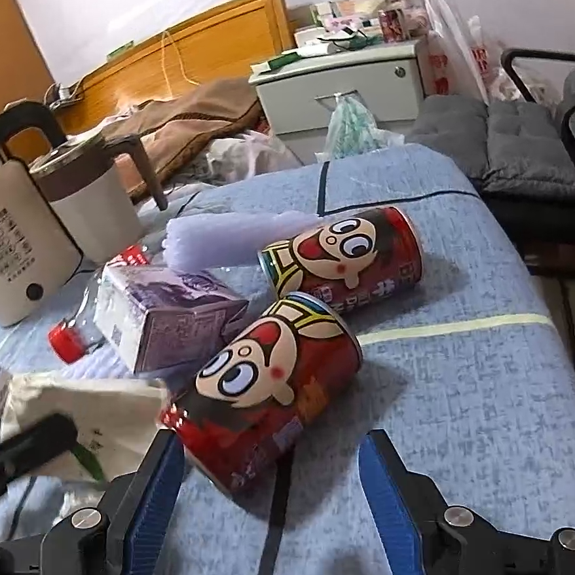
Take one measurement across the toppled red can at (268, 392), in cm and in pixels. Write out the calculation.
Real size: about 4.7 cm
Opposite edges: (224, 347), (303, 428)
Apparent size = sqrt((303 - 224)^2 + (428 - 347)^2) = 113 px
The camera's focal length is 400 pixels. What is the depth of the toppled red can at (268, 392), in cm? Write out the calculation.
Depth = focal length * real size / apparent size = 400 * 4.7 / 113 = 16.6 cm
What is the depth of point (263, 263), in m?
0.210
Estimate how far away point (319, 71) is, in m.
0.732
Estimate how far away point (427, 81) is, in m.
0.732
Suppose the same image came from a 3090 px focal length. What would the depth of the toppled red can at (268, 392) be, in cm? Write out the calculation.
Depth = focal length * real size / apparent size = 3090 * 4.7 / 113 = 128.5 cm
